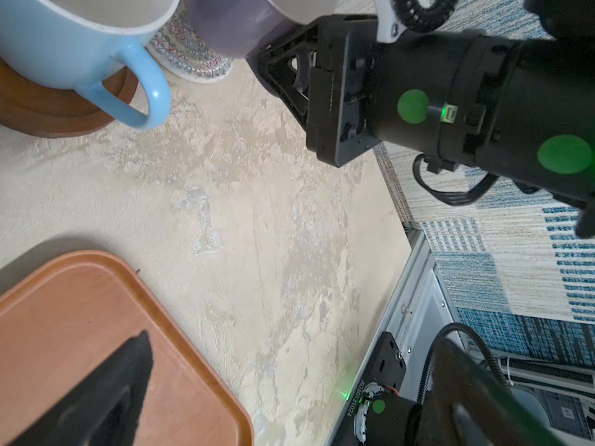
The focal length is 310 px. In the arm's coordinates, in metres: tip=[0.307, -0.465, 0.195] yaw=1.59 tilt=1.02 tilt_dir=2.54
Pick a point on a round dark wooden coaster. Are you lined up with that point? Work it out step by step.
Round dark wooden coaster: pixel (41, 111)
Spot straight below the gripper: (113, 316)
Gap right in the picture: about -0.063 m
Gap up in the picture: about 0.118 m
Picture right, in the arm's axes = (cos(yaw), sin(yaw)) = (cos(1.59), sin(1.59)) = (-0.019, 1.000)
Picture up, in the arm's axes = (-sin(yaw), cos(yaw)) = (-1.000, -0.019)
Move = gap right * picture right + gap up * picture up = -0.063 * (-0.019, 1.000) + 0.118 * (-1.000, -0.019) = (-0.117, -0.065) m
Target = tip + move = (0.307, -0.465) + (-0.117, -0.065) = (0.190, -0.530) m
Distance to move = sqrt((-0.117)^2 + (-0.065)^2) = 0.134 m
Lined up (within 0.02 m)? 0.134 >= 0.02, so no
